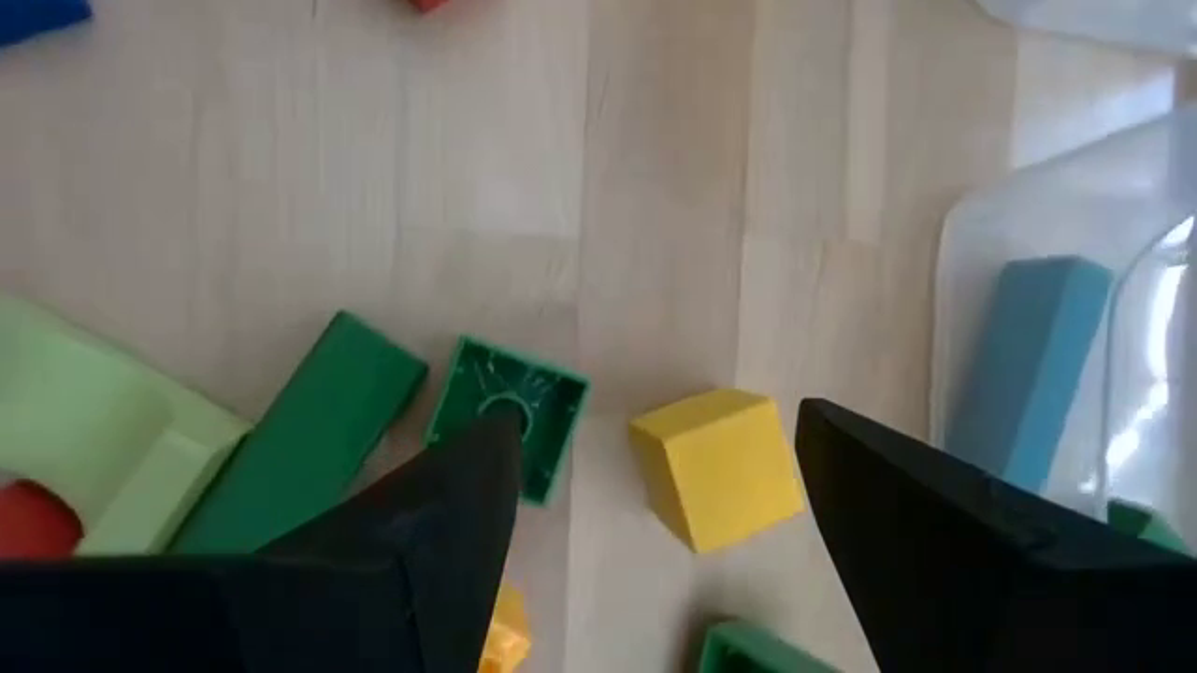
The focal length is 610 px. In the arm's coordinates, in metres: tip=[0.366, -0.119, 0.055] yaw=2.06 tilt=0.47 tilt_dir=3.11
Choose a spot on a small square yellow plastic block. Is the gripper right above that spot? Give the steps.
Small square yellow plastic block: at (707, 442)
Going straight down, the gripper lands at: (588, 415)
Error right in the image ~ 0.023 m
Error up in the image ~ -0.004 m
Image right, in the arm's axes = (cos(yaw), sin(yaw)) = (cos(2.06), sin(2.06)) = (-0.470, 0.883)
Image up, in the arm's axes = (-sin(yaw), cos(yaw)) = (-0.883, -0.470)
Move = error right * image right + error up * image up = 0.023 * (-0.470, 0.883) + (-0.004) * (-0.883, -0.470) = (-0.007, 0.022) m
Target = tip + move = (0.366, -0.119) + (-0.007, 0.022) = (0.359, -0.097) m
Distance to move = sqrt((-0.007)**2 + 0.022**2) = 0.023 m
Lined up (within 0.02 m)? 0.023 >= 0.02, so no
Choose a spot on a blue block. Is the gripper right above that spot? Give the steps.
Blue block: at (1053, 288)
Going straight down, the gripper lands at: (588, 415)
Error right in the image ~ 0.130 m
Error up in the image ~ 0.036 m
Image right, in the arm's axes = (cos(yaw), sin(yaw)) = (cos(2.06), sin(2.06)) = (-0.470, 0.883)
Image up, in the arm's axes = (-sin(yaw), cos(yaw)) = (-0.883, -0.470)
Move = error right * image right + error up * image up = 0.130 * (-0.470, 0.883) + 0.036 * (-0.883, -0.470) = (-0.093, 0.098) m
Target = tip + move = (0.366, -0.119) + (-0.093, 0.098) = (0.273, -0.021) m
Distance to move = sqrt((-0.093)**2 + 0.098**2) = 0.135 m
Lined up (within 0.02 m)? 0.135 >= 0.02, so no
